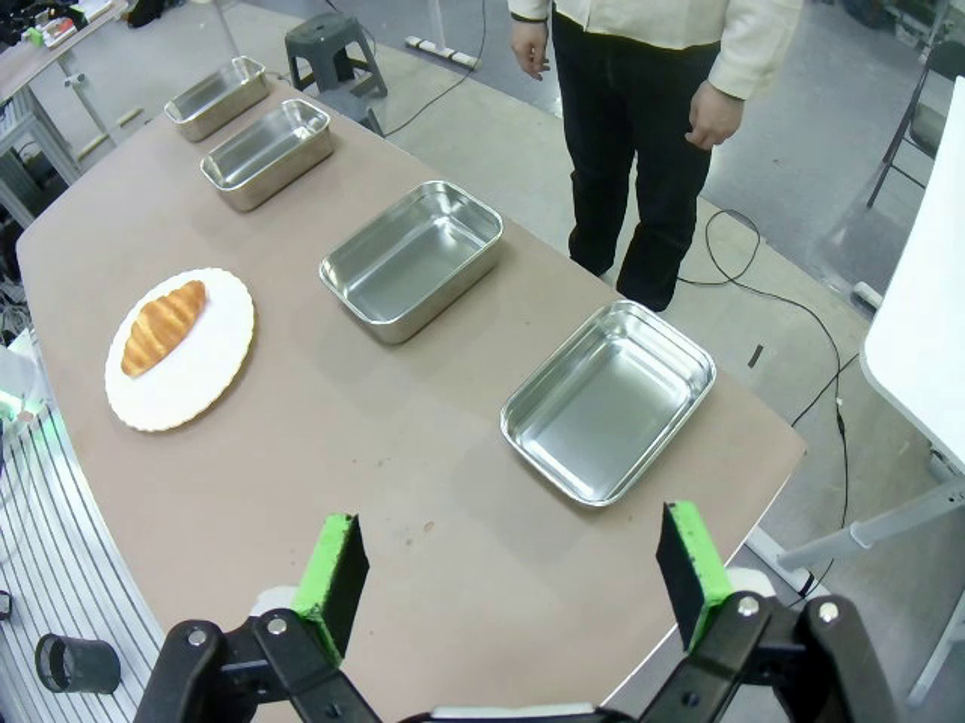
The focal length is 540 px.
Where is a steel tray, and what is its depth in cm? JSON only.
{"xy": [618, 390], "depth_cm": 53.0}
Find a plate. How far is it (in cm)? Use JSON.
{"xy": [172, 392], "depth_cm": 56.7}
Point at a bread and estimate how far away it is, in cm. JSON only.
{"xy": [166, 320], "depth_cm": 58.0}
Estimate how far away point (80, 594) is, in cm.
60.8
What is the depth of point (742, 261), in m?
1.674
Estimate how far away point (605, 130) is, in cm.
106.5
